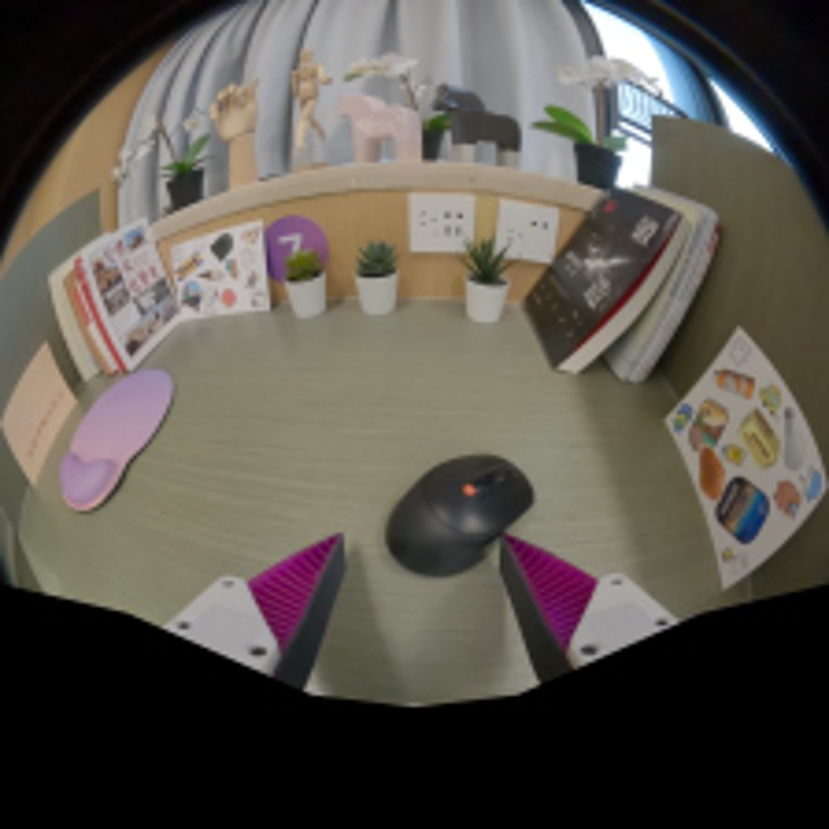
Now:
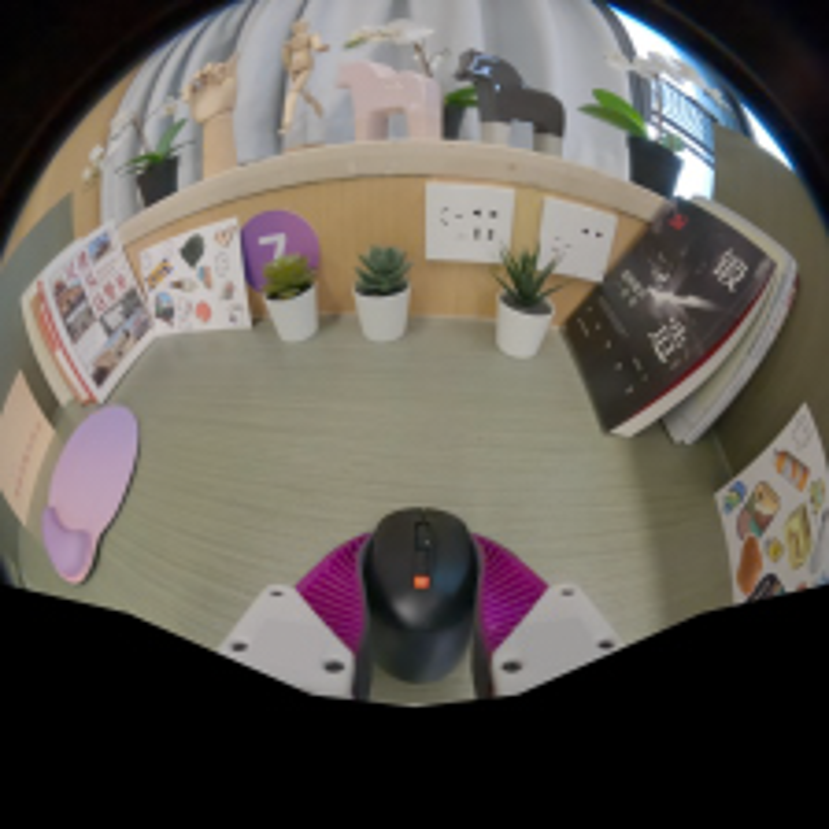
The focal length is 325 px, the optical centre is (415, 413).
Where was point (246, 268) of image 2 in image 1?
[268, 261]
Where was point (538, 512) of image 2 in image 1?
[496, 415]
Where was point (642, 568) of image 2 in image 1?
[591, 460]
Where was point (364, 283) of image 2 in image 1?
[363, 268]
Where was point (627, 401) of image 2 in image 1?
[567, 342]
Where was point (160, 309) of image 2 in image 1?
[188, 296]
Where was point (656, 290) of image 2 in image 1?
[590, 260]
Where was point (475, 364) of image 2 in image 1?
[449, 328]
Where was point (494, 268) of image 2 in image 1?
[462, 256]
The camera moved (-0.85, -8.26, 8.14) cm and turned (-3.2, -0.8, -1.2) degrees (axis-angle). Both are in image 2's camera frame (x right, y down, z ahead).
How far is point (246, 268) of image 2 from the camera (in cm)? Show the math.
In image 1: (268, 261)
Lens distortion: too large to triangulate
Depth ≈ 33.6 cm
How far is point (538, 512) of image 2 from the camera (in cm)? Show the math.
In image 1: (496, 415)
Lens distortion: too large to triangulate
Depth ≈ 21.1 cm
